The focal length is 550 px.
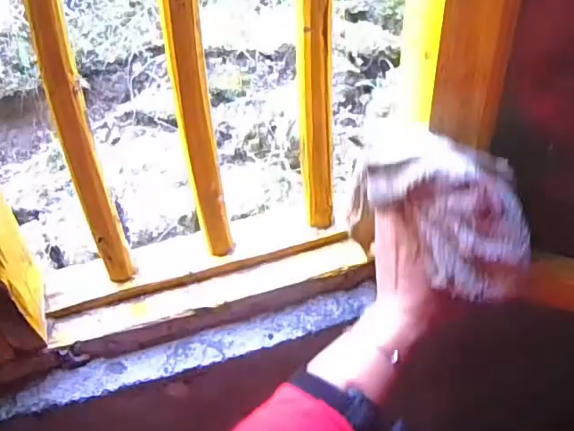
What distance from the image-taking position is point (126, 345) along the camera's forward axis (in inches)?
20.30

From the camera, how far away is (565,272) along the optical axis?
18.15 inches

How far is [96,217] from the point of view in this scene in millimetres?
475

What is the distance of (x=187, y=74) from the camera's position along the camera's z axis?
1.375ft

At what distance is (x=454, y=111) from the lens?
39.2 centimetres

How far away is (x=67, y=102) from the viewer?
1.312 ft

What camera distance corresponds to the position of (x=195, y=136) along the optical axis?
45.9cm

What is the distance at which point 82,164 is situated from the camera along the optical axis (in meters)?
0.436
